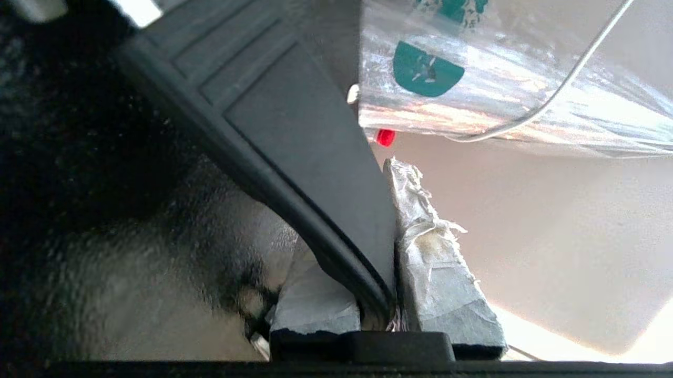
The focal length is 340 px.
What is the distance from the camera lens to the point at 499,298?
1.774 feet
